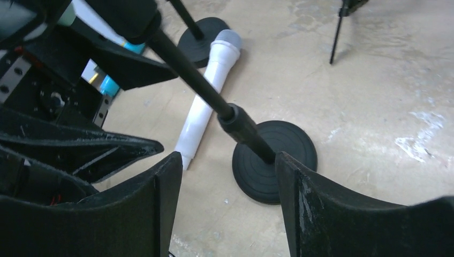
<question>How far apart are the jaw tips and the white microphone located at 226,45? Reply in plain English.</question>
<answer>From the fingertips, the distance to the white microphone located at 226,45 comes to 25.6 cm.</answer>
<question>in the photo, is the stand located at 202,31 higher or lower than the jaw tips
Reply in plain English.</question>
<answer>In the photo, the stand located at 202,31 appears higher than the jaw tips.</answer>
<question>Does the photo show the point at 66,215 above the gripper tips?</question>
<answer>No.</answer>
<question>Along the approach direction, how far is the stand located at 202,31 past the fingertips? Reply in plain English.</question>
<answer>Depth-wise, along the approach, the stand located at 202,31 lies in front of the fingers by 33.0 cm.</answer>
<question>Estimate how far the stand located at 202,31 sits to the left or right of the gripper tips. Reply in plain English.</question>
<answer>The left-right offset of the stand located at 202,31 with respect to the end effector is 5.1 cm left.</answer>
